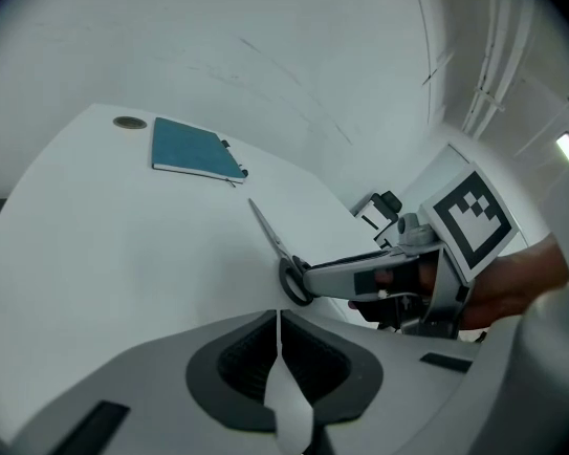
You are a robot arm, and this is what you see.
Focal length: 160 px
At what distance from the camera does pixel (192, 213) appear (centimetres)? 15.9
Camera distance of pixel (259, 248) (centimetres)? 18.6
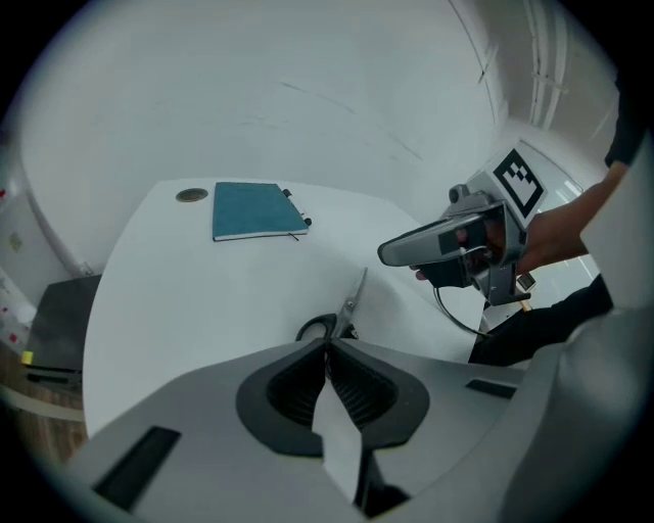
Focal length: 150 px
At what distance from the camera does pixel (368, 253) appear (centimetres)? 28.9
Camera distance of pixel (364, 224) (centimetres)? 39.1
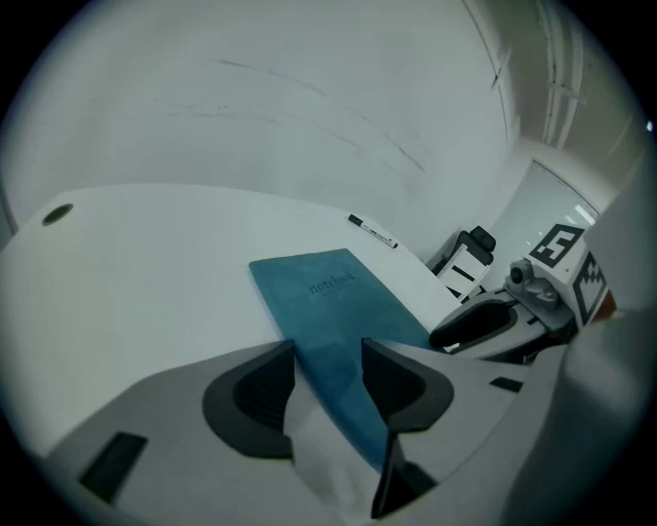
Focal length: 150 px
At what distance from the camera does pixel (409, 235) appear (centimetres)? 106.6
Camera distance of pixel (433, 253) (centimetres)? 155.2
